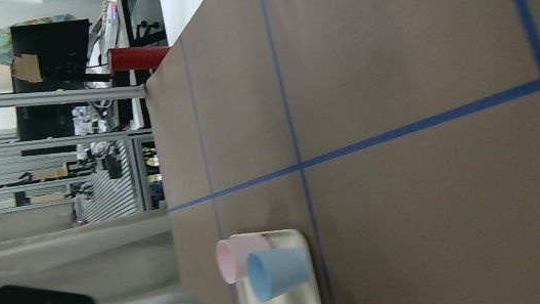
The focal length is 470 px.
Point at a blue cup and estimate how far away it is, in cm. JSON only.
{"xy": [275, 271], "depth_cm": 73.5}
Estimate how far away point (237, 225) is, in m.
1.131
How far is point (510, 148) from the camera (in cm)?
44.5
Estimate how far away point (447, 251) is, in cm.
53.7
